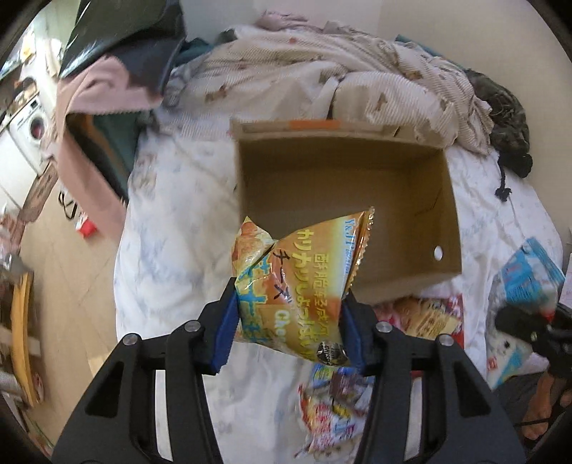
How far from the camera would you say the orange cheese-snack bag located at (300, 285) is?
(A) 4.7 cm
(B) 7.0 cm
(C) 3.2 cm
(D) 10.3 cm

D

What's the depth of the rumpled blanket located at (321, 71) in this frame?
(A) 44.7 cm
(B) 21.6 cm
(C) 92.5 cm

A

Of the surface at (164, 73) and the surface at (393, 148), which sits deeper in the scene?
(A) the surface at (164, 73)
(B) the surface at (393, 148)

A

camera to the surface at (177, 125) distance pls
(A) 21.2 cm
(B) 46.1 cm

B

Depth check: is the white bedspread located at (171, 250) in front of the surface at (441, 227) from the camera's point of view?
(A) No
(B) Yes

A

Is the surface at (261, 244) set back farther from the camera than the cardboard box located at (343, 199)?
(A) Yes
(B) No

B

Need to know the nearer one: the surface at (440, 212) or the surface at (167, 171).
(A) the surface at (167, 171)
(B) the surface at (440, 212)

B

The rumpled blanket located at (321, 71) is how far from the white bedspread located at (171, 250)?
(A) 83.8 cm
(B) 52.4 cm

B

